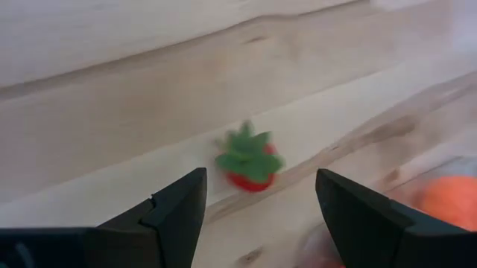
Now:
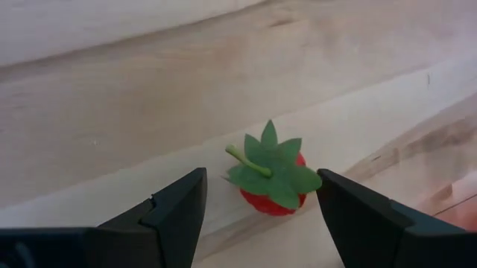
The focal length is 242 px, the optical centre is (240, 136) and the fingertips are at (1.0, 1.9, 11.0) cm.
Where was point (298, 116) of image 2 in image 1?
[271, 114]
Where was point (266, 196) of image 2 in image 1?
[245, 176]
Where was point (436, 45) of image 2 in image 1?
[383, 55]
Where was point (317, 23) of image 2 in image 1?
[286, 38]
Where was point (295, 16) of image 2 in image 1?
[269, 33]
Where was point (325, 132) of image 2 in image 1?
[293, 126]
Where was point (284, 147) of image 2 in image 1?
[256, 139]
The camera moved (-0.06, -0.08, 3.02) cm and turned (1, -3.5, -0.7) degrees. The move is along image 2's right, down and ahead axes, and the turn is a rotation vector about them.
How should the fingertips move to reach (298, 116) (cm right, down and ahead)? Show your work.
Same point in image 1: (271, 114)
Lens distortion: small
Corrected for the turn = (271, 114) rotated by (-1, 3.5, 0.7) degrees = (286, 119)
Disparity in x = 286 - 298 = -12 px
Pixels from centre = 286 - 240 = 46 px
Depth = (focal length * move right - pixels from centre * move ahead) / disparity = (242 * (-0.06) - 46 * 3.02) / (-12) = (-14.52 - 138.92) / (-12) = -153.44 / (-12) = 12.8 cm
Right of the camera = (x - centre x) * depth / focal length = (298 - 240) * 12.8 / 242 = 3.1 cm
Down from the camera = (y - centre y) * depth / focal length = (116 - 136) * 12.8 / 242 = -1.1 cm
Offset = (right, down, depth) - fingertips = (3.1, -1.1, 12.8) - (1.0, 1.9, 11.0) = (2.1, -3.0, 1.8) cm
Between the fingers? no
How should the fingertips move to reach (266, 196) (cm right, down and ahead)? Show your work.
Same point in image 1: (245, 176)
Lens distortion: small
Corrected for the turn = (245, 176) rotated by (-1, 3.5, 0.7) degrees = (259, 181)
Disparity in y = 181 - 196 = -15 px
Pixels from centre = 181 - 136 = 45 px
Depth = (focal length * move down - pixels from centre * move ahead) / disparity = (242 * (-0.08) - 45 * 3.02) / (-15) = (-19.36 - 135.9) / (-15) = -155.26 / (-15) = 10.4 cm
Right of the camera = (x - centre x) * depth / focal length = (266 - 240) * 10.4 / 242 = 1.1 cm
Down from the camera = (y - centre y) * depth / focal length = (196 - 136) * 10.4 / 242 = 2.6 cm
Offset = (right, down, depth) - fingertips = (1.1, 2.6, 10.4) - (1.0, 1.9, 11.0) = (0.1, 0.7, -0.6) cm
Between the fingers? yes
